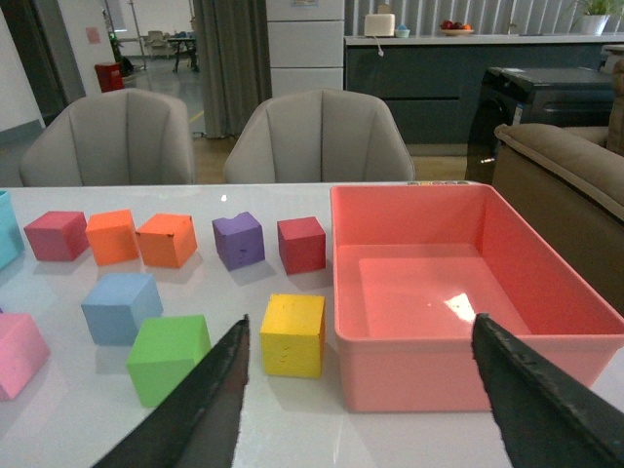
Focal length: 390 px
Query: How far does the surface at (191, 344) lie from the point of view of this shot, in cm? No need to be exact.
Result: Roughly 37 centimetres.
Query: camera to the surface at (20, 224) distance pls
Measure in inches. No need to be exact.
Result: That's 29 inches.
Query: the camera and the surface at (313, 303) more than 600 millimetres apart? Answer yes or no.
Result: no
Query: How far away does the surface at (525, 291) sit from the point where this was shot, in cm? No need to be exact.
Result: It's about 47 centimetres away.
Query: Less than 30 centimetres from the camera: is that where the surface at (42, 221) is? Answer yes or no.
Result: no
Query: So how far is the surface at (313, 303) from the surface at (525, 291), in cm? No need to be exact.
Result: Just about 26 centimetres.
